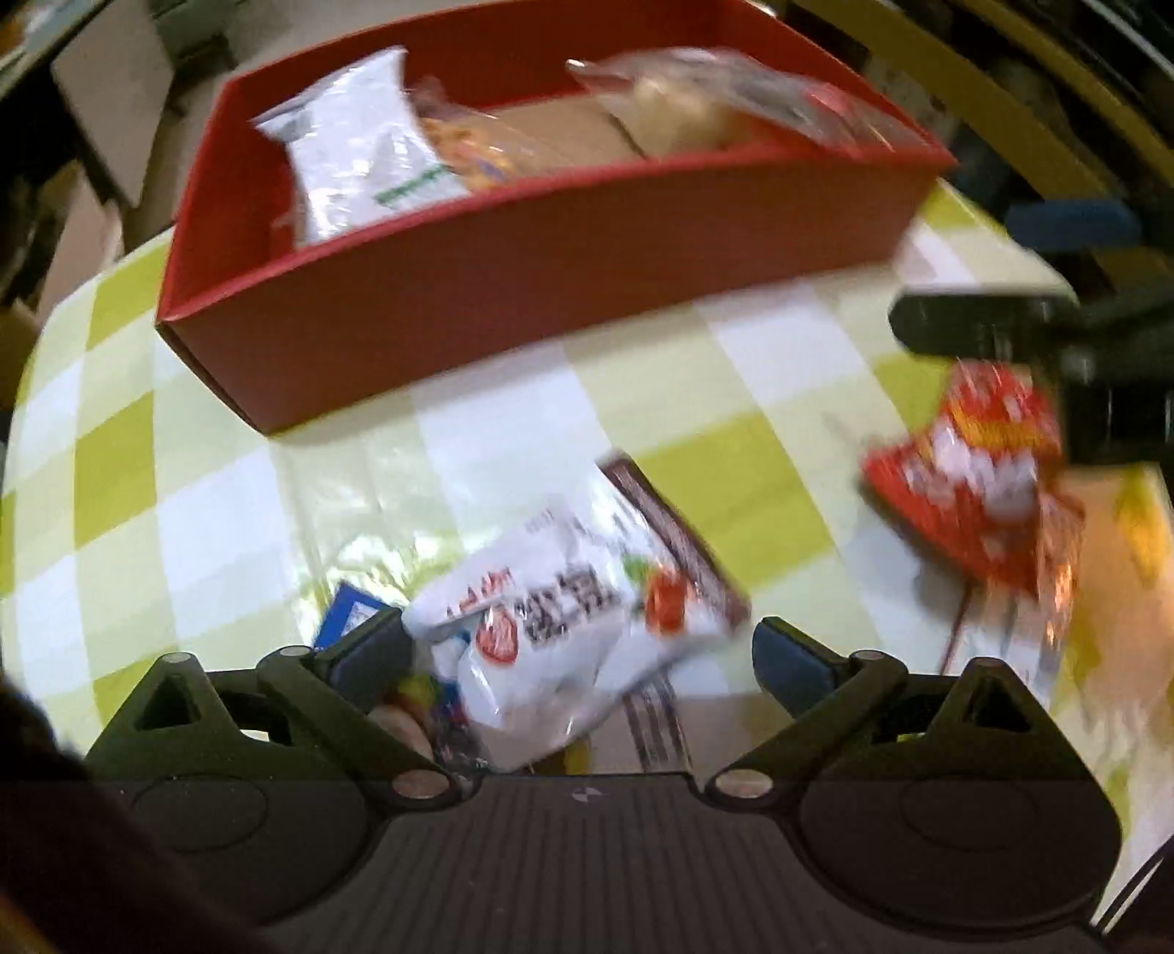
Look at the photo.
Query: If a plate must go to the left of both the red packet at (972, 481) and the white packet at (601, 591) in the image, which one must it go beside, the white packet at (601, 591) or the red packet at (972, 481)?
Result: The white packet.
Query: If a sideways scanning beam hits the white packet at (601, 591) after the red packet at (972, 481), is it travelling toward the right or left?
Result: Left.
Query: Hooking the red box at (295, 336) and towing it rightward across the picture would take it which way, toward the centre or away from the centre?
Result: Toward the centre.
